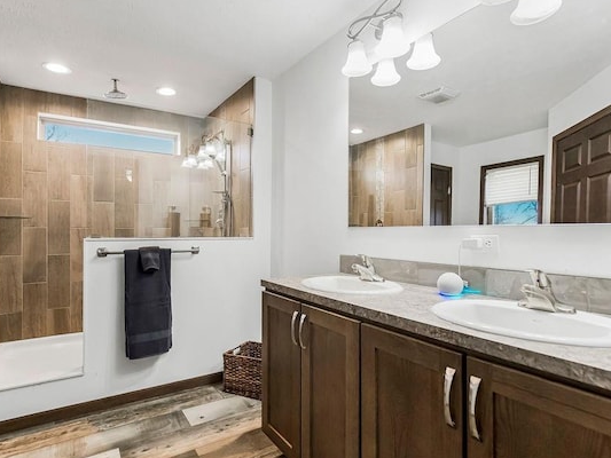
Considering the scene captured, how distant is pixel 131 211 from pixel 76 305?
1.38 metres

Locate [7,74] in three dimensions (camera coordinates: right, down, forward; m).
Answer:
(-2.29, -1.18, 2.61)

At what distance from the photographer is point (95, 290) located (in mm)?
2158

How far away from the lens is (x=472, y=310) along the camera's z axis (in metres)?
1.23

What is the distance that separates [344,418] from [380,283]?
2.15ft

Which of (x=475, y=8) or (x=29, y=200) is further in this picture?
(x=29, y=200)

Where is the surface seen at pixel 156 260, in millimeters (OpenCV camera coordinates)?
(-965, 203, 2253)

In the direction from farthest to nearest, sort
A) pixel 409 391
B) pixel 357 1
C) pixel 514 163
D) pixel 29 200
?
pixel 29 200 → pixel 357 1 → pixel 514 163 → pixel 409 391

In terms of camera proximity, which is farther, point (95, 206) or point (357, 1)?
point (95, 206)

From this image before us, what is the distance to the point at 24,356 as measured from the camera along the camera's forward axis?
2.66 m

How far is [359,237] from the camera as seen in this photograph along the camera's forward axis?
209 cm

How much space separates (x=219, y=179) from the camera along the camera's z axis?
275cm

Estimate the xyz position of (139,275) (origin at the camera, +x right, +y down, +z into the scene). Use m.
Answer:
(-1.06, 0.29, 2.22)

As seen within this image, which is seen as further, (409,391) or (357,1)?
(357,1)

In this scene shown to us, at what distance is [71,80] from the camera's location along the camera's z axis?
2702mm

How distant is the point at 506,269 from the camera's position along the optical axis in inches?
55.4

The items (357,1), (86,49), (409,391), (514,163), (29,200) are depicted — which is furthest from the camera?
(29,200)

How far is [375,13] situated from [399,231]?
1.18 meters

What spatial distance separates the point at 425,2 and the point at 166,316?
7.51 ft

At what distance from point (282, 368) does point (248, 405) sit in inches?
32.8

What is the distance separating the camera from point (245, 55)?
241cm

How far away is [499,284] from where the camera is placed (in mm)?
1415

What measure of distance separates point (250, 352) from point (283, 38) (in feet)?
7.12
